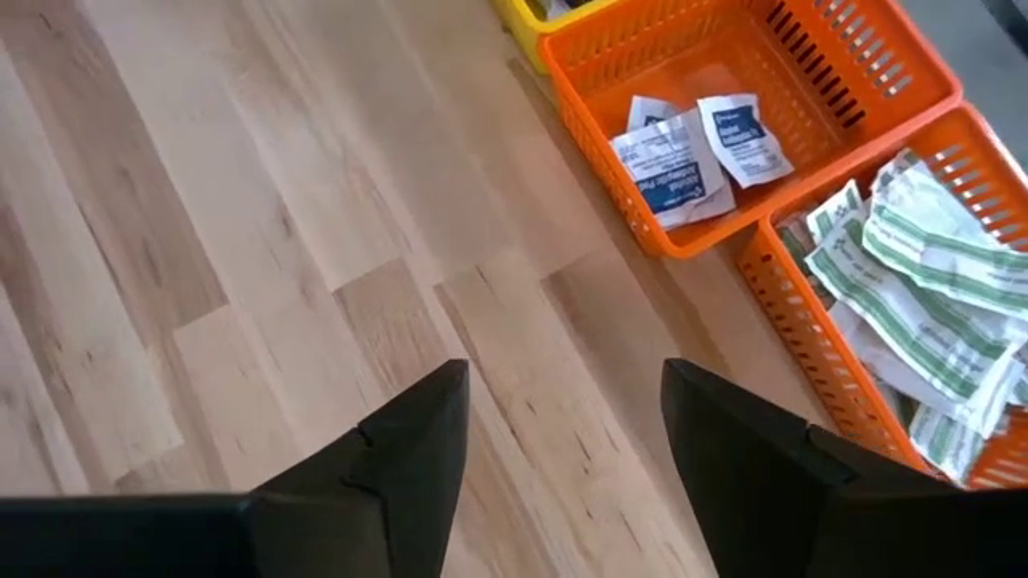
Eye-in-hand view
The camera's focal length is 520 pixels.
Taking the camera as the origin, where is the green-and-white strip packet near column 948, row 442? Express it as x, y, z in meters along x right, y down, z forward.
[0.175, 0.062, 0.211]
